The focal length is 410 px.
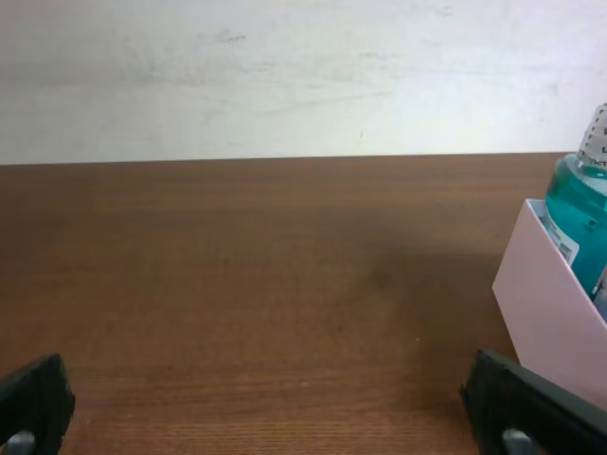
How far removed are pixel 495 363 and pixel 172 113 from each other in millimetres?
577

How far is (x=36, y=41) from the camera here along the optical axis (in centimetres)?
51.2

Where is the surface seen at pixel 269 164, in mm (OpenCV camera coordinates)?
(-51, -93, 609)

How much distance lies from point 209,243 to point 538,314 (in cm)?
30.2

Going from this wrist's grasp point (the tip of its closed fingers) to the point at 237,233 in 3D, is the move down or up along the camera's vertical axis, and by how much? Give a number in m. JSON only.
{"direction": "up", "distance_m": 0.027}

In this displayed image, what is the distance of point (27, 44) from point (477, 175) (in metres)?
0.64

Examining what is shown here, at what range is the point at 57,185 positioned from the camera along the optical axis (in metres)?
0.54

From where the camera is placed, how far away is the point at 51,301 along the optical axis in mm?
352

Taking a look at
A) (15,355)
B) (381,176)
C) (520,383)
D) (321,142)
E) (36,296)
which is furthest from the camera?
(321,142)

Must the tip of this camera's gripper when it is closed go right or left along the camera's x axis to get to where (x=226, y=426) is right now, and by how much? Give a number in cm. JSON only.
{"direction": "left", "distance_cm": 4.2}

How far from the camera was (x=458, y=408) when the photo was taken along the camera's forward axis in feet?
0.93

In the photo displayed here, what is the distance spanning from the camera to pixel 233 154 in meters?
0.62

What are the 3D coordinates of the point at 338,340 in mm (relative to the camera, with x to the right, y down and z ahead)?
(27, 90, 329)

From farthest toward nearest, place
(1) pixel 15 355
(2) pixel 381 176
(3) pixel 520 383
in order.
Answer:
(2) pixel 381 176, (1) pixel 15 355, (3) pixel 520 383

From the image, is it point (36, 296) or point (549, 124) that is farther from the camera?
point (549, 124)

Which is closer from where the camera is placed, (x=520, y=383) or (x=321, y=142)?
(x=520, y=383)

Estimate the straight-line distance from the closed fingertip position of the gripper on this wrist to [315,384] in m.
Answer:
0.21

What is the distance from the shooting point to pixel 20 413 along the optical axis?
0.07 metres

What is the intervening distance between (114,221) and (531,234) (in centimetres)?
42.0

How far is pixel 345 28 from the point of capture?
0.54m

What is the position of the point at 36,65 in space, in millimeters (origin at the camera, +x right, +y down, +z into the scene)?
(-364, -221, 528)

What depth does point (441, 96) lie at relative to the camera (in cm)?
60.1

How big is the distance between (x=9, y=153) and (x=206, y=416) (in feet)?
1.82

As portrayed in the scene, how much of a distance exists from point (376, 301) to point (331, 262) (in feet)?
0.21

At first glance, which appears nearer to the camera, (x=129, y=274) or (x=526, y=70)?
(x=129, y=274)

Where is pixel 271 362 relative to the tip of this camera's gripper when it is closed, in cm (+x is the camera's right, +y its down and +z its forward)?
(-1.6, 6.8, 21.3)

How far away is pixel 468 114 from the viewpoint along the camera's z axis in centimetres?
61.8
